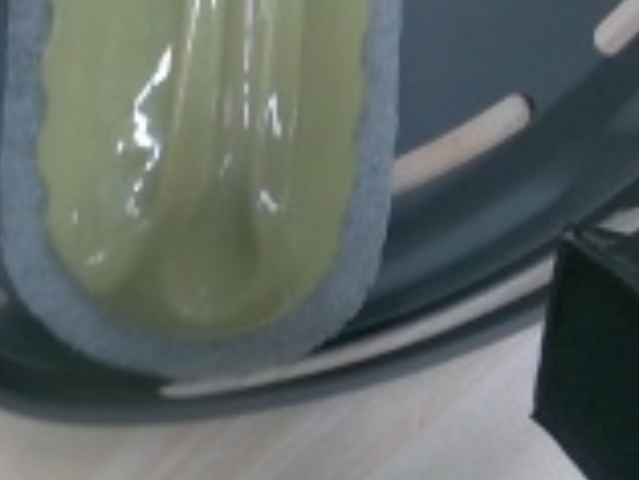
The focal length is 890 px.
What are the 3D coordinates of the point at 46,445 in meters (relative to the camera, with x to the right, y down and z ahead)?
(-0.062, 0.047, 0.194)

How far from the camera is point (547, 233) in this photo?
0.727ft

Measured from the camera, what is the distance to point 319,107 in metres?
0.163

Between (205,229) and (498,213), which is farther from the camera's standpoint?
(498,213)

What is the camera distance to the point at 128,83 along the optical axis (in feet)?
0.501

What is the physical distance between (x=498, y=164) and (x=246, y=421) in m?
0.084

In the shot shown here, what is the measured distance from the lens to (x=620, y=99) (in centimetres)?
22.7

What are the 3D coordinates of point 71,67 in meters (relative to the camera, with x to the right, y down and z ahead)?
(-0.045, -0.032, 0.156)

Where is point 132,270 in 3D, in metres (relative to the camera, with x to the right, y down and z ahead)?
(-0.034, 0.006, 0.157)

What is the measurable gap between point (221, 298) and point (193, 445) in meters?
0.058

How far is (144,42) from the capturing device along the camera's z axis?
15.2 centimetres

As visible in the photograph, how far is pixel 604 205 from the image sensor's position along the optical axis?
0.734ft

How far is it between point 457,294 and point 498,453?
41 millimetres

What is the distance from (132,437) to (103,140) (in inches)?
3.06

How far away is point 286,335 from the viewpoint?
175 mm

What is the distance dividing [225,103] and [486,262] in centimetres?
8.9

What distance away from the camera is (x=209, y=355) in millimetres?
172

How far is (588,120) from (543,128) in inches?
0.43

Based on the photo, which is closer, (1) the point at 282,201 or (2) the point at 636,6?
(1) the point at 282,201

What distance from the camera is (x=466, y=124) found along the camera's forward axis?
21.7 cm
